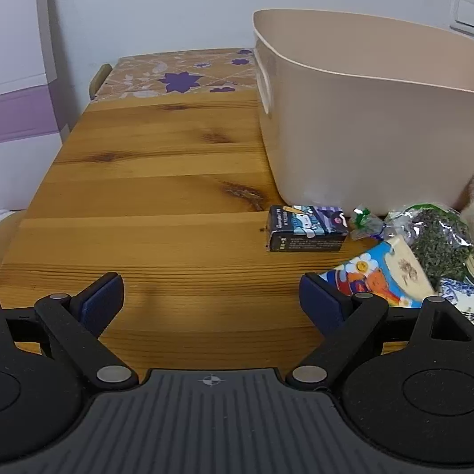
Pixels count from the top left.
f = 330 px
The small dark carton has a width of 1.2 inches.
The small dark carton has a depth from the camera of 8.1 inches.
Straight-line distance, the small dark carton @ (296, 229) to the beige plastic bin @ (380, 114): 3.5 inches.
